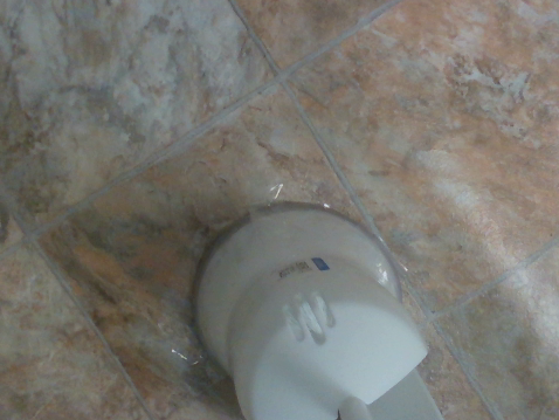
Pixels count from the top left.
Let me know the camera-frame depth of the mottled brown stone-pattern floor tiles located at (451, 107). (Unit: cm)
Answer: 47.8cm
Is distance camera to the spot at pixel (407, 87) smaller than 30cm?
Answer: no
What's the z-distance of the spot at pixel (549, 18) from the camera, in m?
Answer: 0.478m
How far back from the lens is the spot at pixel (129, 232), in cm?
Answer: 47.4cm
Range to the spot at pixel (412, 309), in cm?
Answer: 49.7cm
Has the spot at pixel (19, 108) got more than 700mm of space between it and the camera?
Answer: no
